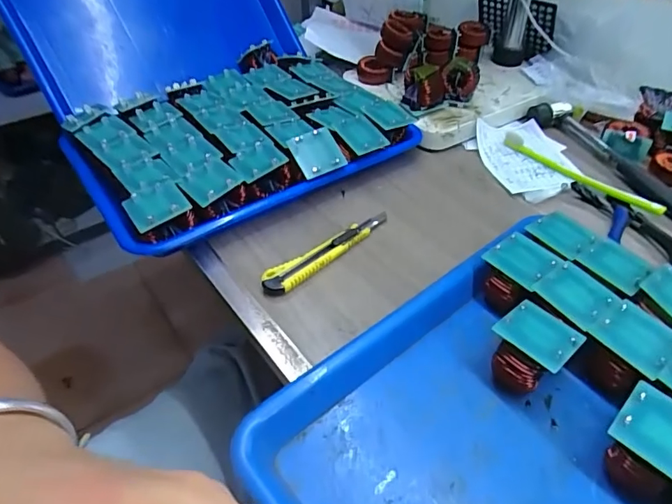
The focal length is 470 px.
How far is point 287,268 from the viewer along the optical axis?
401 mm

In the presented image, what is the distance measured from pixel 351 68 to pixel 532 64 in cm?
26.2

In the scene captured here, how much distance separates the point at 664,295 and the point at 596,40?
460 millimetres

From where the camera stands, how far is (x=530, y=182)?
501mm

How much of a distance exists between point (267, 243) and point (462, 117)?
0.29 meters

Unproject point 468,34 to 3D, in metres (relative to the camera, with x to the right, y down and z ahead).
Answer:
(0.187, -0.306, 0.651)

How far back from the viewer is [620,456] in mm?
266

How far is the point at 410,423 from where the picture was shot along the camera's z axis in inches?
12.14

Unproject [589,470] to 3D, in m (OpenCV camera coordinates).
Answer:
(0.158, 0.136, 0.281)

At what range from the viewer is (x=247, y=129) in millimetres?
505

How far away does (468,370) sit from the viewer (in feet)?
1.10

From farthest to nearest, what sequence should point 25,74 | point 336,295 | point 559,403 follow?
point 25,74 → point 336,295 → point 559,403

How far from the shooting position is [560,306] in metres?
0.32

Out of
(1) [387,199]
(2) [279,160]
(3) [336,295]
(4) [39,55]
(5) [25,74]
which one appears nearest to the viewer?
(3) [336,295]

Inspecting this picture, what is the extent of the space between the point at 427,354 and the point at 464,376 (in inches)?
1.19

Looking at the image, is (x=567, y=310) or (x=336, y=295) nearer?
(x=567, y=310)

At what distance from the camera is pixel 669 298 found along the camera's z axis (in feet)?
1.04

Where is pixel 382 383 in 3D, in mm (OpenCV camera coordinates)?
(33, 92, 328)

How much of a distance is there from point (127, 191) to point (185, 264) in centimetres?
115.4

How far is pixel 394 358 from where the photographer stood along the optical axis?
34.0 cm

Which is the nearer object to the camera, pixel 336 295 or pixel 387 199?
pixel 336 295

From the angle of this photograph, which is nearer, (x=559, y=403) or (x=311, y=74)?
(x=559, y=403)

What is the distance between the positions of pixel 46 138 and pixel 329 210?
1405 millimetres
